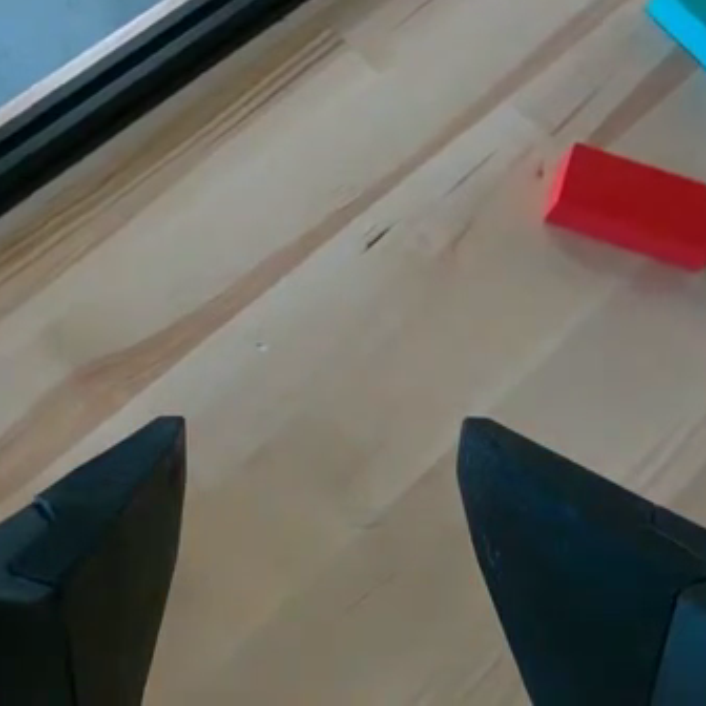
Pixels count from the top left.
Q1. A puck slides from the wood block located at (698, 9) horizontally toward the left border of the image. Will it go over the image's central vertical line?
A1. yes

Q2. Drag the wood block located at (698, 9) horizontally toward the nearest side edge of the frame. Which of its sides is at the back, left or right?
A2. left

